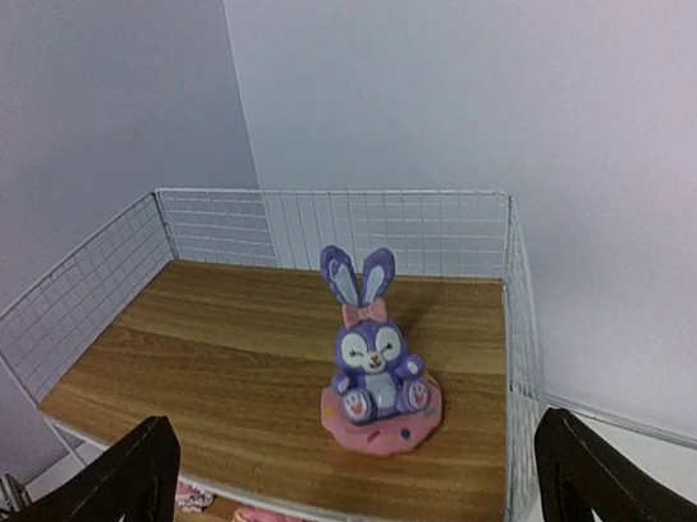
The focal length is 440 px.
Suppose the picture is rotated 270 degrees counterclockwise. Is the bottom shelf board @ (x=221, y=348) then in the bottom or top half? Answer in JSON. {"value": "top"}
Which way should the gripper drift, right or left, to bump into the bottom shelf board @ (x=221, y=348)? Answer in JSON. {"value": "left"}
